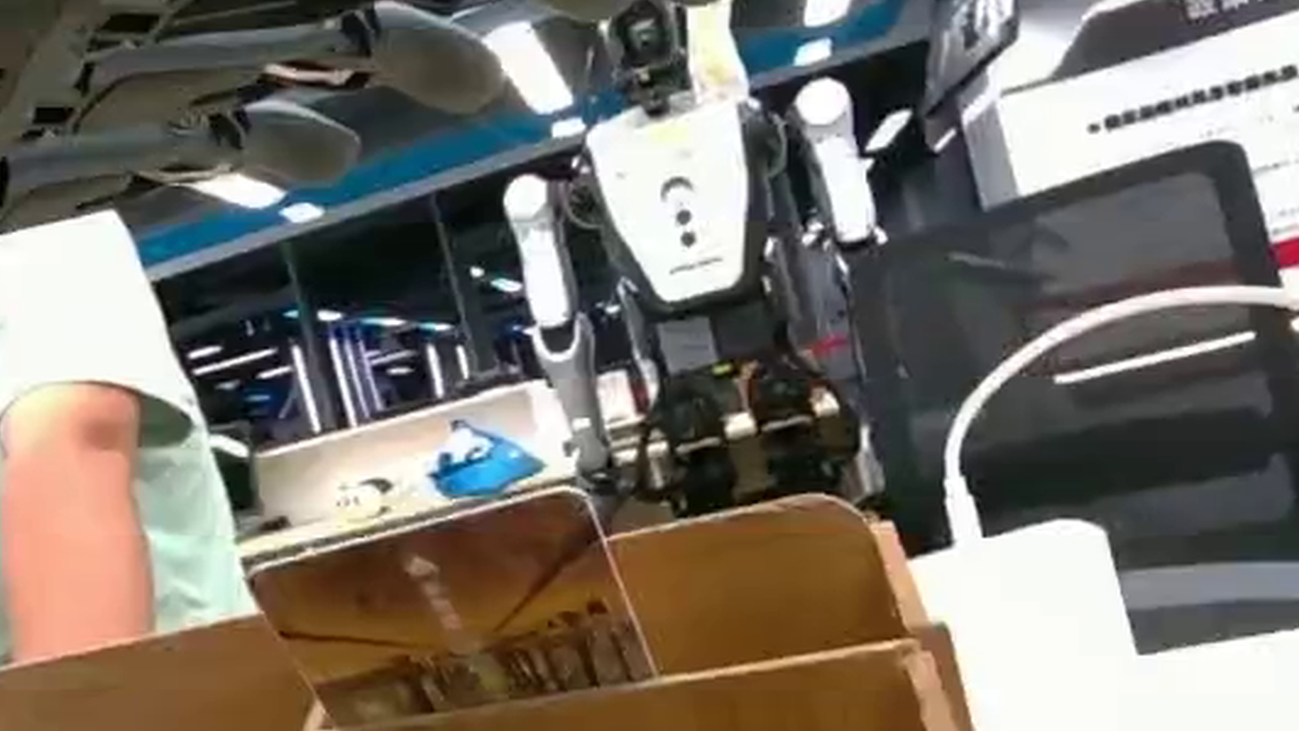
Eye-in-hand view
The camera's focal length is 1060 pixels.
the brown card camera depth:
15.4 cm
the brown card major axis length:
5.1 cm
